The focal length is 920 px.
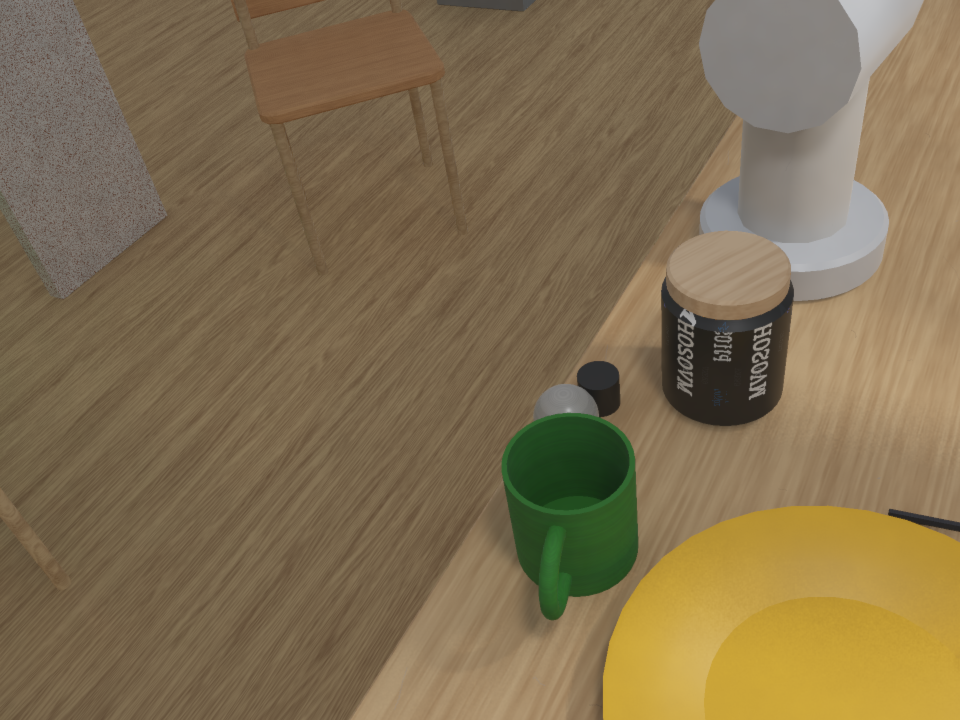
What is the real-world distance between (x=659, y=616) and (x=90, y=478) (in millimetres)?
1727

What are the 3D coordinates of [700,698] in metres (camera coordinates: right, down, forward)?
(0.112, 0.172, 0.469)

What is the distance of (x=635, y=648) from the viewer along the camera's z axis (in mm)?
481

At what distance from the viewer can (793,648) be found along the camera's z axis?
0.482 m

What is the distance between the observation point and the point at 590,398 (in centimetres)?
59.3

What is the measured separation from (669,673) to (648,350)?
0.844 ft

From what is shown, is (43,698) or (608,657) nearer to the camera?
(608,657)

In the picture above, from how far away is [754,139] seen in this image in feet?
2.124

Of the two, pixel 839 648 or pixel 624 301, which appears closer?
pixel 839 648

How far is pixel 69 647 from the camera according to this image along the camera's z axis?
5.404 feet

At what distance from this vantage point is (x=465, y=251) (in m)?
2.362

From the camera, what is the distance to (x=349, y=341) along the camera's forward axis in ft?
7.097

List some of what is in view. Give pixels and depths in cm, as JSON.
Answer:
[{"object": "mug", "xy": [572, 480], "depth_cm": 56.5}]

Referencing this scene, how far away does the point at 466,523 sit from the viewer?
5.663 feet

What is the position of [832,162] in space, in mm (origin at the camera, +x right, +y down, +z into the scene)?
(243, -136, 635)

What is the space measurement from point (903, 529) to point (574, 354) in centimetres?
151.9

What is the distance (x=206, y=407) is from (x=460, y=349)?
584mm

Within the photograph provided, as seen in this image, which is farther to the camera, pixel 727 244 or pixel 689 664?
pixel 727 244
